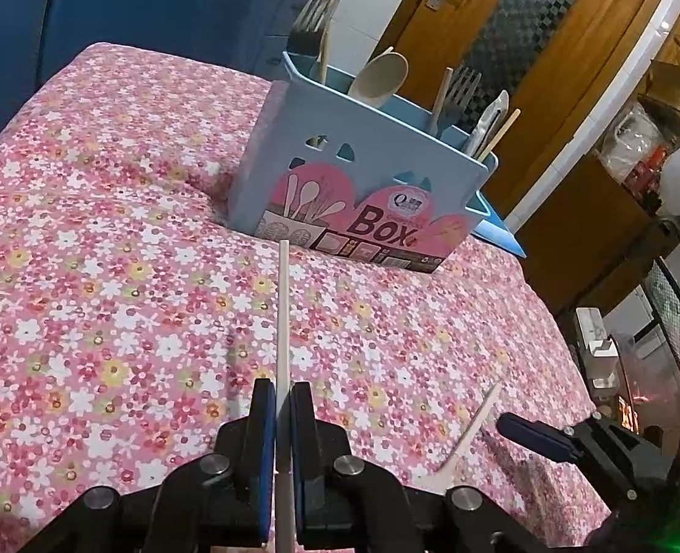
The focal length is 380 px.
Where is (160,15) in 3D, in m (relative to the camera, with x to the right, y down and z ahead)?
(-0.320, -0.513, 0.533)

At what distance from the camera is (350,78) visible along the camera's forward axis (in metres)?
0.231

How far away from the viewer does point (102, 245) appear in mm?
174

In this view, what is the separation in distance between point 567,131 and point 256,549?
5.623 feet

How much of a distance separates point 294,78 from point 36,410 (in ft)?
0.648

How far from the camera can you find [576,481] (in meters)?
0.239

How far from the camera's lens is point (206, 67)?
0.414 meters

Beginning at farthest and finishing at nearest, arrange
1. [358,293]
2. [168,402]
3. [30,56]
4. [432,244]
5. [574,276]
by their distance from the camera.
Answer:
[574,276], [30,56], [432,244], [358,293], [168,402]

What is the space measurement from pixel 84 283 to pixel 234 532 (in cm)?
14.9

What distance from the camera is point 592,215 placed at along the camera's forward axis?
1083mm

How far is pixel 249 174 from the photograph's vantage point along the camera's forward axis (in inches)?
8.79

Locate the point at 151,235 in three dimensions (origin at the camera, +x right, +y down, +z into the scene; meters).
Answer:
(-0.108, -0.025, 0.197)

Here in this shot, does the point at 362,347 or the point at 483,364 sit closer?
the point at 362,347

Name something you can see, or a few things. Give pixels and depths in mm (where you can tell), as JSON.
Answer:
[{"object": "blue utensil box", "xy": [363, 195], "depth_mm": 235}, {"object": "wooden door", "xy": [522, 11]}, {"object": "pink flowered cloth", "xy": [75, 286], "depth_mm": 150}, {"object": "long pale chopstick", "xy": [283, 317]}]

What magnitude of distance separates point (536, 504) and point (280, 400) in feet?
0.713

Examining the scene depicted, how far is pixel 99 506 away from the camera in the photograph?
54mm

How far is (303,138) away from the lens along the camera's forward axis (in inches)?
7.91

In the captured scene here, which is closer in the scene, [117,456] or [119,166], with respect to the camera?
[117,456]
